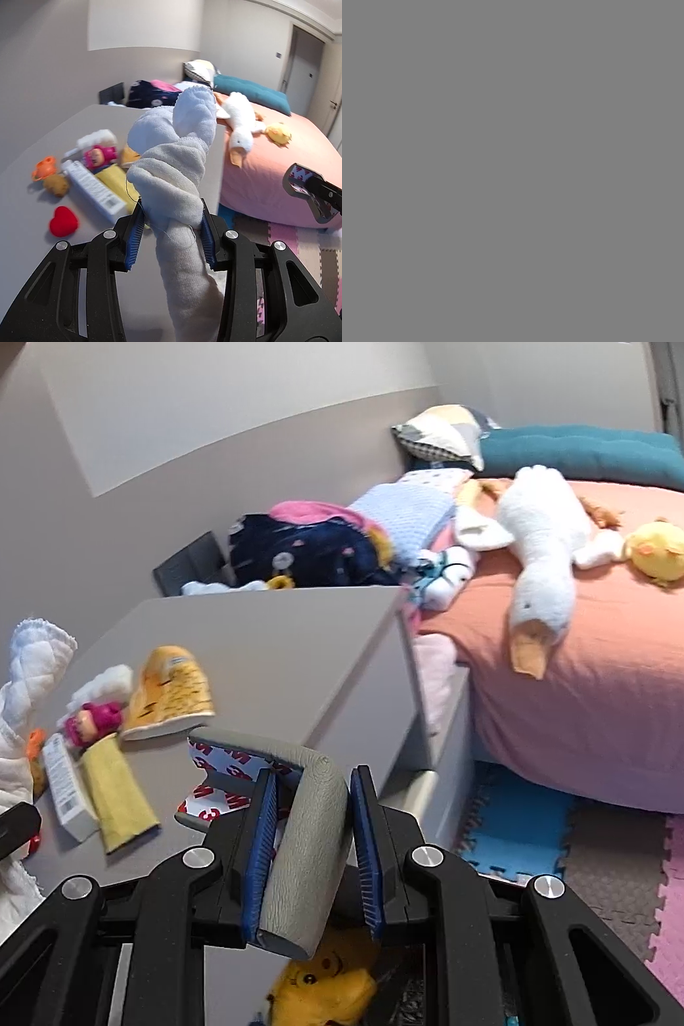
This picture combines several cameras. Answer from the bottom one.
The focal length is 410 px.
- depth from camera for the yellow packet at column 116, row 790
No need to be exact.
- It's 284 millimeters away.
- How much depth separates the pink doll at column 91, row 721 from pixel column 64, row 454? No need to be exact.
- About 126 millimeters further away.
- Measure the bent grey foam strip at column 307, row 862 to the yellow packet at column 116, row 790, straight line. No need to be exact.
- I'd say 263 millimeters.
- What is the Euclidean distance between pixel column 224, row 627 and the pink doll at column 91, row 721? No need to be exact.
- 203 millimeters
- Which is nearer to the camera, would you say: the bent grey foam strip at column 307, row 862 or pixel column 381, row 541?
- The bent grey foam strip at column 307, row 862 sits closer.
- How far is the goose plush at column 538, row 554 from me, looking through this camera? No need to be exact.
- I'd say 806 millimeters.
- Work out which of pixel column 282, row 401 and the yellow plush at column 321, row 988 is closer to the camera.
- the yellow plush at column 321, row 988
